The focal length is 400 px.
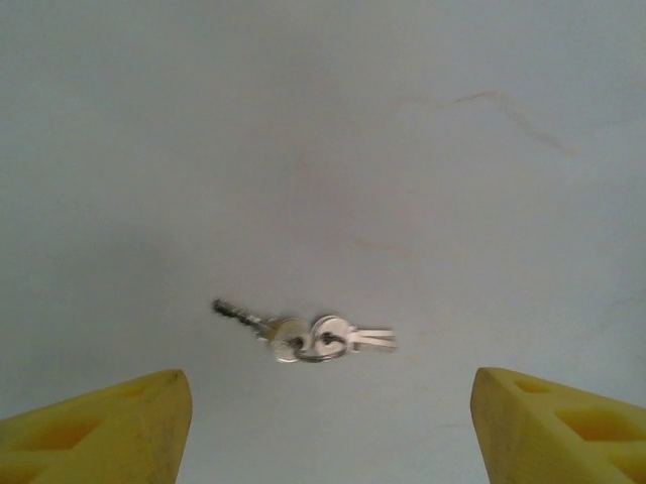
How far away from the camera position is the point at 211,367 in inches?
5.41

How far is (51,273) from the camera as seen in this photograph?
0.388 ft

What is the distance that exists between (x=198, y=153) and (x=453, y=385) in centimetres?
15.1

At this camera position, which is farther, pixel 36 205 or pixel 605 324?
pixel 605 324

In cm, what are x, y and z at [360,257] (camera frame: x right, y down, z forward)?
(1.6, 0.7, 16.6)

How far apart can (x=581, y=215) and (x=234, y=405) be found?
223mm

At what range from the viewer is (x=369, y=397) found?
0.165 m

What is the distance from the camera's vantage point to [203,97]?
5.55 inches

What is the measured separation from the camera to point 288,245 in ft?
0.499

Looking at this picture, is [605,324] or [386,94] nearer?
[386,94]

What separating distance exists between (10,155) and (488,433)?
14.7 cm

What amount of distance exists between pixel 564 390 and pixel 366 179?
11.2 centimetres

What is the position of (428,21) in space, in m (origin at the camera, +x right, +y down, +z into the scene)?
(0.051, -0.106, 0.190)

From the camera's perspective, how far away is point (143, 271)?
0.425 ft

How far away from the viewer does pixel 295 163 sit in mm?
155

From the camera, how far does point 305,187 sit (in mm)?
157

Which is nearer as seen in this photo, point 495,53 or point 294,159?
point 294,159

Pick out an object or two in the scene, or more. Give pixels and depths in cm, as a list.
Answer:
- key [303,336]: 15.3 cm
